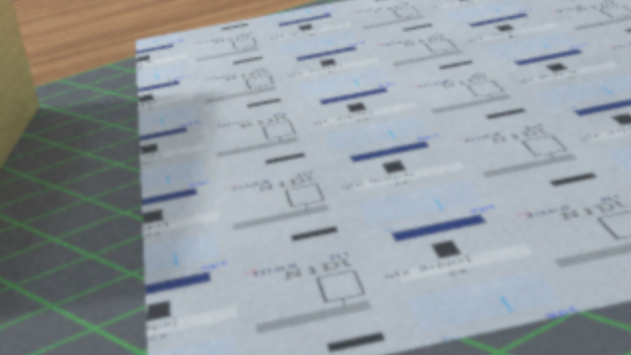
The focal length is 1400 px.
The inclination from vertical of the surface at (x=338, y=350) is 90 degrees.
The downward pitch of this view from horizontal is 18 degrees.
